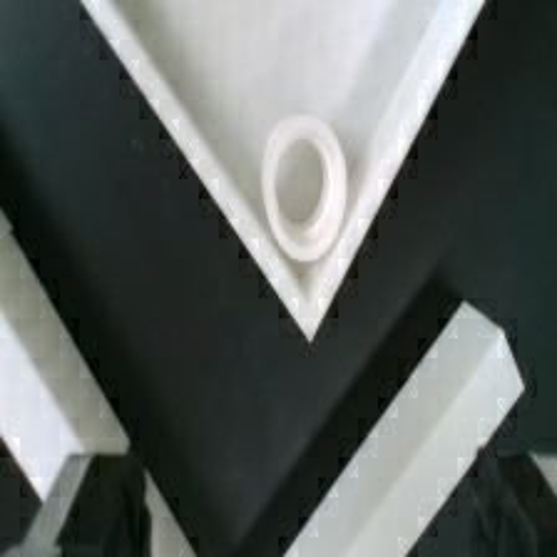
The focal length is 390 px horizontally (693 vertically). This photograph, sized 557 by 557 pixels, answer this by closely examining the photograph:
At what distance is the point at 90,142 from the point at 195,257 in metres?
0.051

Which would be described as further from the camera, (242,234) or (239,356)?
(239,356)

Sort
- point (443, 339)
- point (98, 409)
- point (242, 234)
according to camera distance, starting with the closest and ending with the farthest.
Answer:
point (242, 234) < point (98, 409) < point (443, 339)

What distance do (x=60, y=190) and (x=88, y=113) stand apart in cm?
2.2

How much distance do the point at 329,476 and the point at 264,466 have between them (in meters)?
0.033

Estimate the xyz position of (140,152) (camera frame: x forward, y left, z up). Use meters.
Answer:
(0.170, 0.061, 0.029)

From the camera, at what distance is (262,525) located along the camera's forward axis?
19.8cm

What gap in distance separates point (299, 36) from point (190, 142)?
5.9cm

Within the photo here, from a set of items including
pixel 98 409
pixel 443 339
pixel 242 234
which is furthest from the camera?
pixel 443 339

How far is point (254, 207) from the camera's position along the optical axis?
0.579ft

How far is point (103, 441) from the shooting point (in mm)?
164

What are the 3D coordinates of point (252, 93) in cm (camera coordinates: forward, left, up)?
(17.2, 1.3, 4.4)

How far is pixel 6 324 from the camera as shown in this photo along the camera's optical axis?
0.146 meters

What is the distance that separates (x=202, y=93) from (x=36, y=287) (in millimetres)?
85

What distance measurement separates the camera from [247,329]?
7.30 inches

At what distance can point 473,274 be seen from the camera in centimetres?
19.6

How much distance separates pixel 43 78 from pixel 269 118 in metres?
0.093

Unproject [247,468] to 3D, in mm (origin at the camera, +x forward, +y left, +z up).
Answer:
(194, 17, -54)

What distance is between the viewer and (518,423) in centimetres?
21.0

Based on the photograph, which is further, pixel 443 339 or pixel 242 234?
pixel 443 339

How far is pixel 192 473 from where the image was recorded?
0.190m

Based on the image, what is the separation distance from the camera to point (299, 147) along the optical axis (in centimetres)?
17.6

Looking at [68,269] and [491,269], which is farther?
[491,269]
